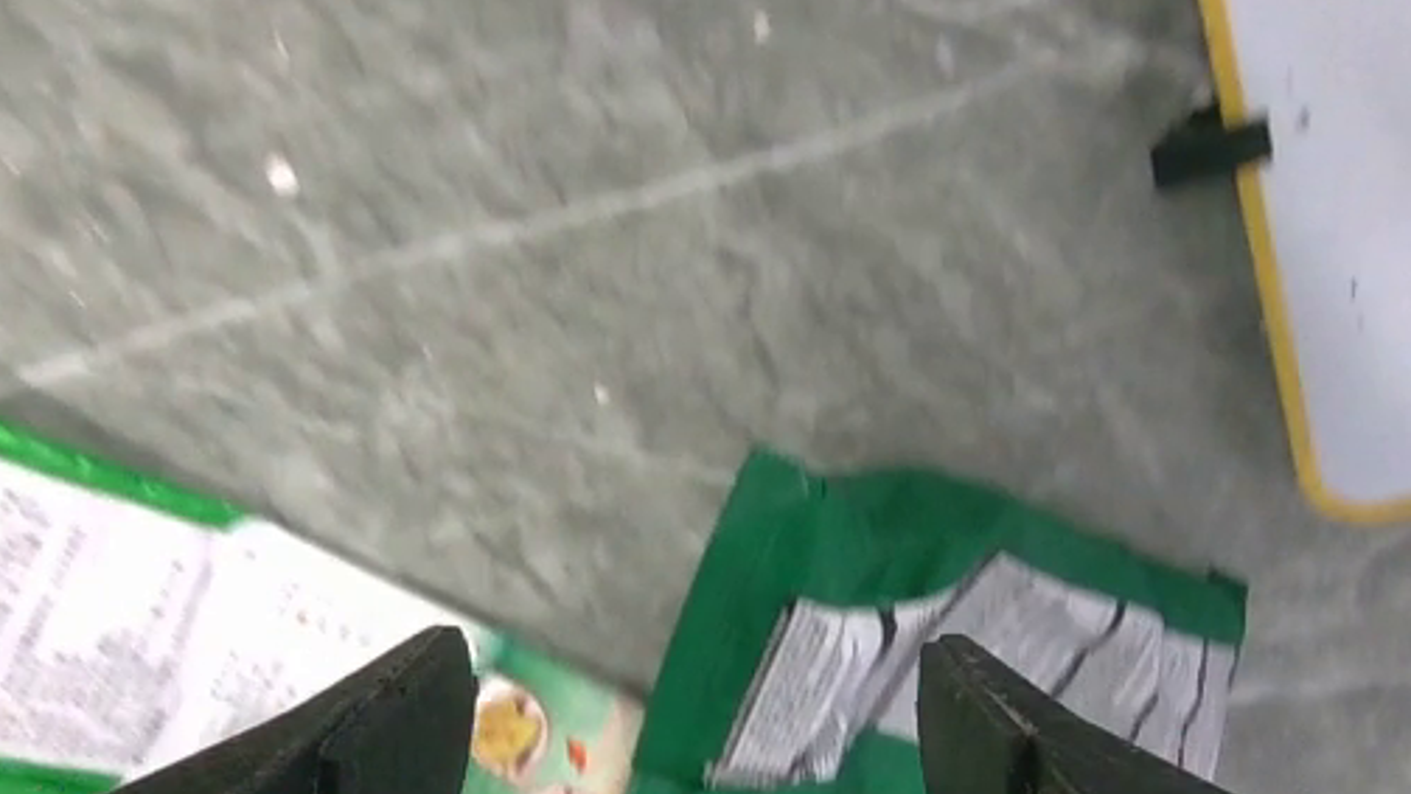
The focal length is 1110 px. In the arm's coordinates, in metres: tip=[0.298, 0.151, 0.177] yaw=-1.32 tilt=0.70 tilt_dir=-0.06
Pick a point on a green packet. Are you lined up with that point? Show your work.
Green packet: pixel (823, 584)
Spot straight below the gripper: (575, 442)
Error right in the picture ≈ 0.038 m
Error up in the picture ≈ -0.014 m
Picture right, in the arm's axes = (cos(yaw), sin(yaw)) = (cos(-1.32), sin(-1.32)) = (0.248, -0.969)
Picture up, in the arm's axes = (-sin(yaw), cos(yaw)) = (0.969, 0.248)
Move = error right · picture right + error up · picture up = 0.038 · (0.248, -0.969) + (-0.014) · (0.969, 0.248) = (-0.004, -0.040) m
Goal = tip + move = (0.298, 0.151) + (-0.004, -0.040) = (0.294, 0.111) m
Length of the move = √((-0.004)² + (-0.040)²) = 0.040 m
Lined up (within 0.02 m)? 0.040 ≥ 0.02, so no
